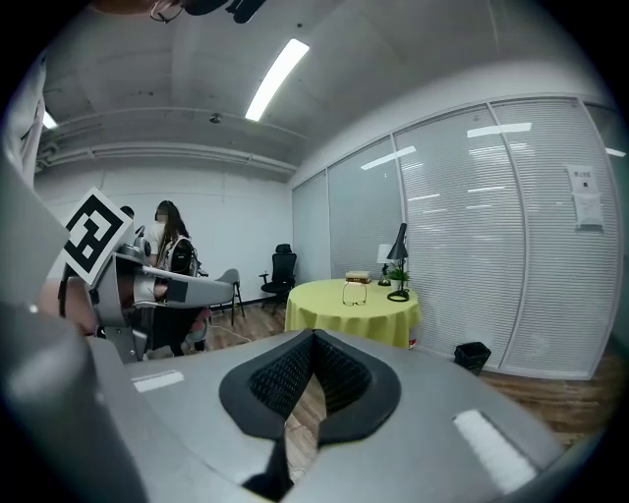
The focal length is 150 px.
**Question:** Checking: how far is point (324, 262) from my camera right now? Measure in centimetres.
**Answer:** roughly 233.6 cm

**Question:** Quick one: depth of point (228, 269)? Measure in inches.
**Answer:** roughly 90.5 in

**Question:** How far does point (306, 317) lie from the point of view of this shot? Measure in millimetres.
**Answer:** roughly 826 mm

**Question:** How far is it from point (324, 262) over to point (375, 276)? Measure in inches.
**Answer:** roughly 35.1 in

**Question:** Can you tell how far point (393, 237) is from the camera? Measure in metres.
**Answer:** roughly 1.469 m

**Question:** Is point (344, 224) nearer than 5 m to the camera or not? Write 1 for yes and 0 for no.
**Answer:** 1

